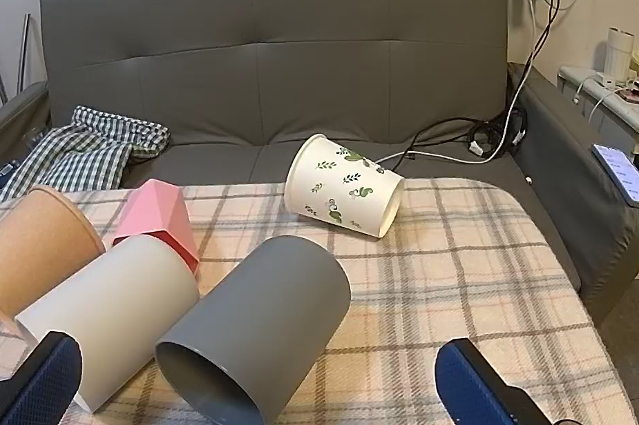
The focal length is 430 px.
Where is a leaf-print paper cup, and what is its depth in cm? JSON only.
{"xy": [344, 185], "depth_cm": 31.9}
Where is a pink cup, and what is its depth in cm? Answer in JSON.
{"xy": [161, 223], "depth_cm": 27.9}
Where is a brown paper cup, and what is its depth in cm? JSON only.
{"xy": [30, 251], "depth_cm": 25.8}
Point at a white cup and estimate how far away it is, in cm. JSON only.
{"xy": [116, 313], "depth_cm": 21.7}
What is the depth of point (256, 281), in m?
0.218
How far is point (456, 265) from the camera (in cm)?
30.1
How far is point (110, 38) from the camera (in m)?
0.928
